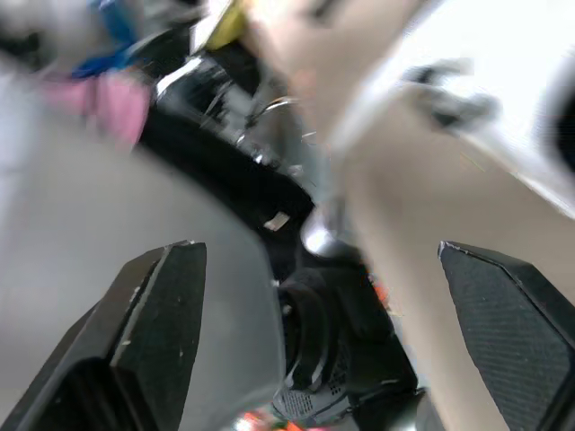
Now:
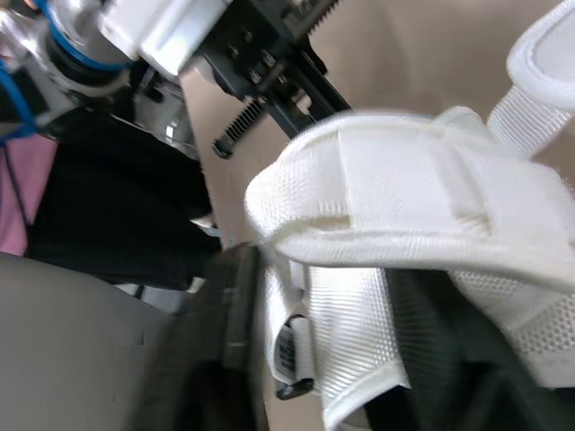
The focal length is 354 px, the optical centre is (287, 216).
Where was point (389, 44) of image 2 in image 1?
out of view
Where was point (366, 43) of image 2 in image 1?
out of view
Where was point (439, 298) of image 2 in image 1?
on the gripper
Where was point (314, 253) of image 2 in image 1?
moved
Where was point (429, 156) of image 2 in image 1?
out of view
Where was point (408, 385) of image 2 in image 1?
on the gripper
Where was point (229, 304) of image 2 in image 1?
on the gripper
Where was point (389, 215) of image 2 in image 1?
out of view
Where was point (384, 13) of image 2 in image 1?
out of view
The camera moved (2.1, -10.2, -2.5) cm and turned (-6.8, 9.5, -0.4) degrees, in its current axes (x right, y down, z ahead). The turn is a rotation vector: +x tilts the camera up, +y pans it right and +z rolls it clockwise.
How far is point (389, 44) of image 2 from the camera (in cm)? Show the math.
Match in image 1: out of view, so can't triangulate
Depth by eye ~ 18.7 cm
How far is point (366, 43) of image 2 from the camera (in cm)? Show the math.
Match in image 1: out of view, so can't triangulate
Depth by eye ~ 19.8 cm
